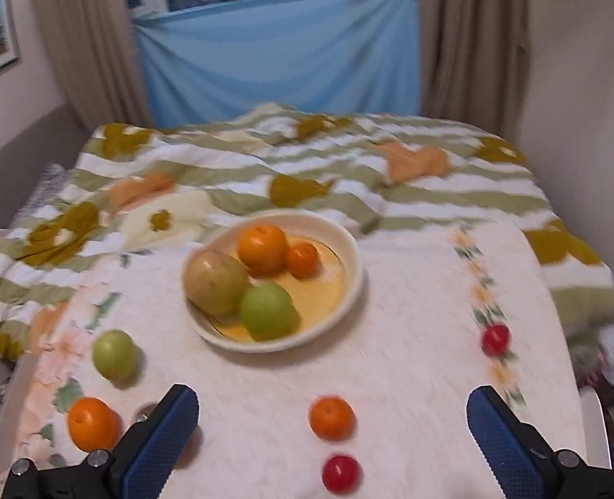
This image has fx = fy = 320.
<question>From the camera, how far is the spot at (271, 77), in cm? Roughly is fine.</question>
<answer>138 cm.</answer>
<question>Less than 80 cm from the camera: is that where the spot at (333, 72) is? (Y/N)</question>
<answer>N</answer>
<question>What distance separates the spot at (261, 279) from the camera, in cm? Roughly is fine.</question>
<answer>Roughly 37 cm from the viewpoint.</answer>
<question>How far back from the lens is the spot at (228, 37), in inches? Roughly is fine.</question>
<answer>Somewhere near 49 in.</answer>
